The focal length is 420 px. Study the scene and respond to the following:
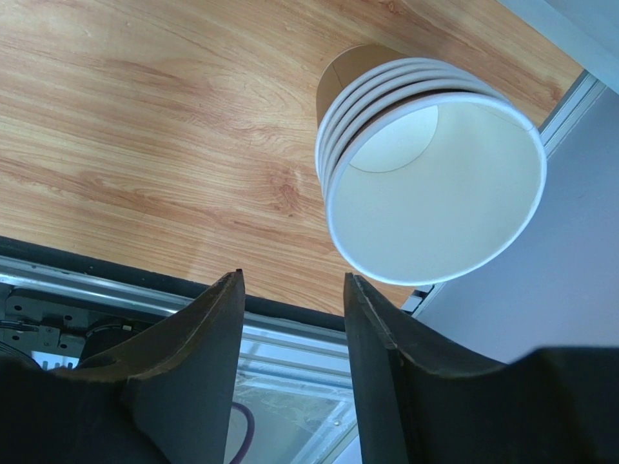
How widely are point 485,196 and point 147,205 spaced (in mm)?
237

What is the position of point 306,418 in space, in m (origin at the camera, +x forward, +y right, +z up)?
(0.513, -0.004, -0.231)

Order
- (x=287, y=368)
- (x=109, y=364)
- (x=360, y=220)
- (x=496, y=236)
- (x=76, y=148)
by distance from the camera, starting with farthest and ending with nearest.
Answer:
1. (x=287, y=368)
2. (x=76, y=148)
3. (x=360, y=220)
4. (x=496, y=236)
5. (x=109, y=364)

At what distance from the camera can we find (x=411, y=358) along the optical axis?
2.74 inches

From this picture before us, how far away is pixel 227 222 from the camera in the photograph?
333 mm

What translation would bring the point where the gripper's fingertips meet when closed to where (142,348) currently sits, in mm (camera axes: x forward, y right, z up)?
(-71, -26, -6)

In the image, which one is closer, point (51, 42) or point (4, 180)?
point (51, 42)

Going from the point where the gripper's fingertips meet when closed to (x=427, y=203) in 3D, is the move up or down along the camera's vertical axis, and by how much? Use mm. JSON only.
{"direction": "up", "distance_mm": 33}

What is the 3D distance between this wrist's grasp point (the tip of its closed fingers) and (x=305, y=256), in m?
0.216

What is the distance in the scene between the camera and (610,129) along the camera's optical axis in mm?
323

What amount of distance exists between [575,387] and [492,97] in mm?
135

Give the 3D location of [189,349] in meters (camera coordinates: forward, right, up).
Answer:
(0.077, -0.023, -0.022)

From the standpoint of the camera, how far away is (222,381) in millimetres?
102

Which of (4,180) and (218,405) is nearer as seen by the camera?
(218,405)

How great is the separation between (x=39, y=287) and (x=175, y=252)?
12.2 cm

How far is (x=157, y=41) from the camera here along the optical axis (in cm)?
24.9

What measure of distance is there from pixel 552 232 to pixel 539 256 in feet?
0.076

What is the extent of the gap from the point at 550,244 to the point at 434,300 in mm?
132

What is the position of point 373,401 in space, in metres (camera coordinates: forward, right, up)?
(0.090, 0.014, -0.037)

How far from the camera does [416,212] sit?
232 millimetres

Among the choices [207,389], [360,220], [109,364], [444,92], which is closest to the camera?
[109,364]

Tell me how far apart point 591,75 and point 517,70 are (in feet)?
0.200

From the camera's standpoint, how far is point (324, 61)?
269mm

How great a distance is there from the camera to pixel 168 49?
0.828 feet

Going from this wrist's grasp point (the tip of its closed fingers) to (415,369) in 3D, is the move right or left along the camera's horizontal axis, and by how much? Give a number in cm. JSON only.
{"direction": "right", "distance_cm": 2.1}

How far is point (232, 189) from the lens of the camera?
316 mm
